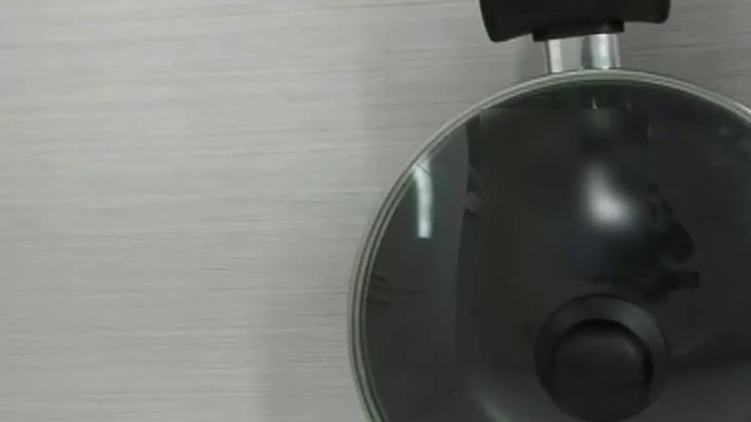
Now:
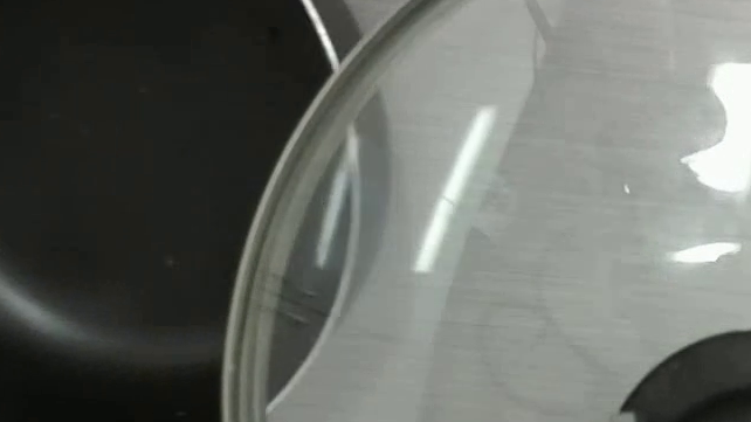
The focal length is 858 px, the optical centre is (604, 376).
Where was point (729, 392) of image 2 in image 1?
moved
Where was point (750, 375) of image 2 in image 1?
moved
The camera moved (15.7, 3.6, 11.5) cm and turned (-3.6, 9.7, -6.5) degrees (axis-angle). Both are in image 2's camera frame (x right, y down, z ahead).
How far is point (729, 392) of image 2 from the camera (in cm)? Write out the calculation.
Match in image 1: it moved, so can't triangulate
Depth by eye ≈ 15.5 cm
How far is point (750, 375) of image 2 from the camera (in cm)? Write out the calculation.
Match in image 1: it moved, so can't triangulate
Depth by eye ≈ 15.8 cm
